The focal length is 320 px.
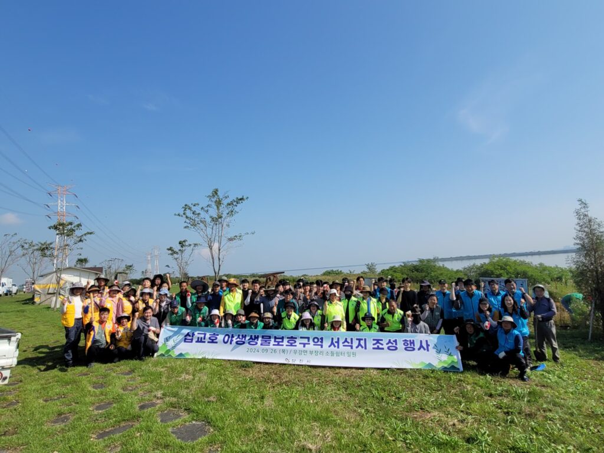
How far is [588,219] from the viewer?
10945mm

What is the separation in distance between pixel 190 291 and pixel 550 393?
841 centimetres

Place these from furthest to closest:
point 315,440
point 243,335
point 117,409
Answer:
point 243,335 → point 117,409 → point 315,440

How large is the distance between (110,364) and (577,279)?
47.8ft

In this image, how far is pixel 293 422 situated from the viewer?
13.3 ft

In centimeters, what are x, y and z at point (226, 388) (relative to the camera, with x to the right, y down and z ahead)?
(-123, 264, 524)

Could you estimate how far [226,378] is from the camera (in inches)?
226

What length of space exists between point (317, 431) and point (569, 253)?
13.4 metres

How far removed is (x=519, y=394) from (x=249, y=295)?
6.19 metres

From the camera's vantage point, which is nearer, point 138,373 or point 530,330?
point 138,373

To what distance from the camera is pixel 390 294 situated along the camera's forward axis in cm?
890

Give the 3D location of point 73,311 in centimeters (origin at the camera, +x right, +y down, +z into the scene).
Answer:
(-506, 189, 711)

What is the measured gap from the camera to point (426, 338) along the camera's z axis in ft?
21.7

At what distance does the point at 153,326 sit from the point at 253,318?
2.33 m

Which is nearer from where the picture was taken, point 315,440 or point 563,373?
point 315,440

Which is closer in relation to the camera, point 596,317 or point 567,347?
point 567,347

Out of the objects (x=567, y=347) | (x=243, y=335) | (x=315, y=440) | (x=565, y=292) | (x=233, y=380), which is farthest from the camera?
(x=565, y=292)

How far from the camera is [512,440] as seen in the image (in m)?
3.70

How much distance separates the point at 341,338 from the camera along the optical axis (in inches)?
266

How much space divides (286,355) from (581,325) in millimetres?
11011

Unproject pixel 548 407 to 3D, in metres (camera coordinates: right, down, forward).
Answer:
(3.52, 2.57, 4.57)

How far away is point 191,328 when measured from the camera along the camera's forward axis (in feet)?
24.4

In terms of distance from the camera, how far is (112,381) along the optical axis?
5742 millimetres
